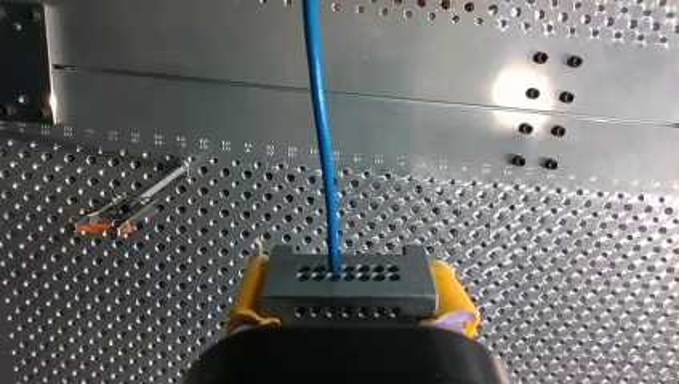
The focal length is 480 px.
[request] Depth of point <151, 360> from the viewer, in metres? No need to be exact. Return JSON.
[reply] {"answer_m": 0.51}
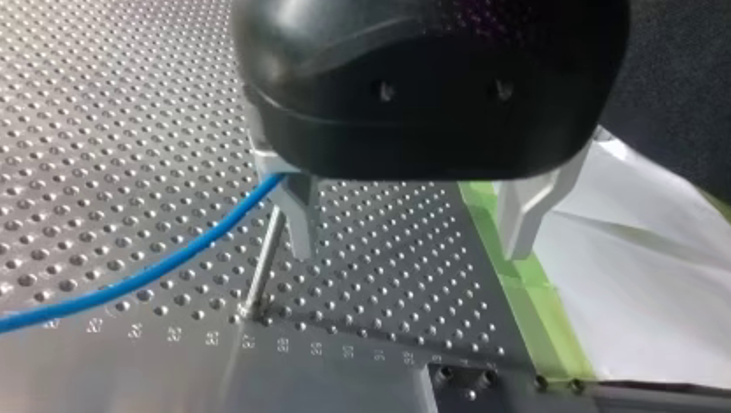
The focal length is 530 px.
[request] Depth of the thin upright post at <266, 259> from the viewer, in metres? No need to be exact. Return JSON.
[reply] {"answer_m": 0.30}
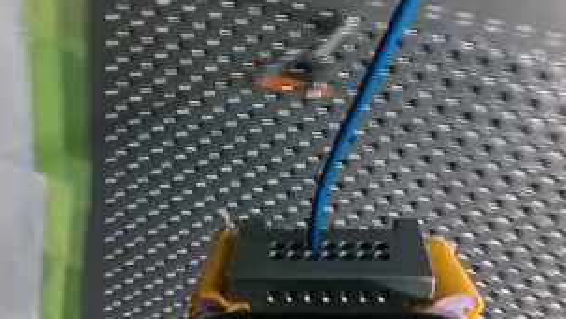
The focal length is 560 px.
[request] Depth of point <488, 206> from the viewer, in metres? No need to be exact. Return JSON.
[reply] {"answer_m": 0.42}
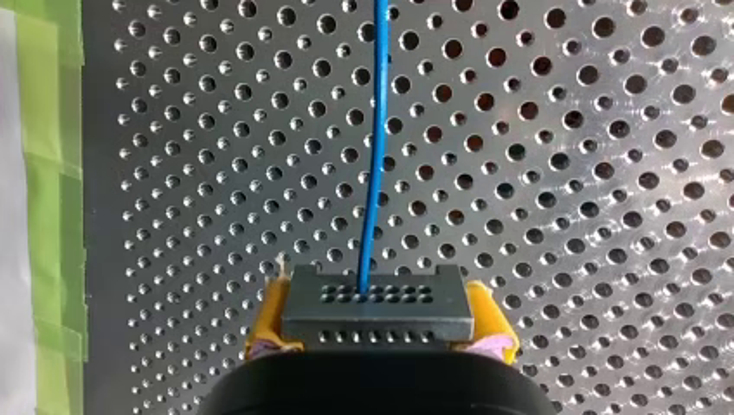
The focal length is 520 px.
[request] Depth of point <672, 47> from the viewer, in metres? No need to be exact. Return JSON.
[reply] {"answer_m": 0.22}
